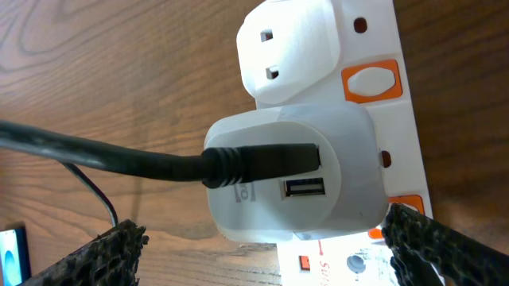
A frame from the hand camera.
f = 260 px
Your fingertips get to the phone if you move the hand 308 millimeters left, 205 millimeters down and 164 millimeters forward.
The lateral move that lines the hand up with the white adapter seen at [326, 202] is 23 millimeters right.
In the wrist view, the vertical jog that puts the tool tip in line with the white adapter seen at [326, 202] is 21 millimeters up.
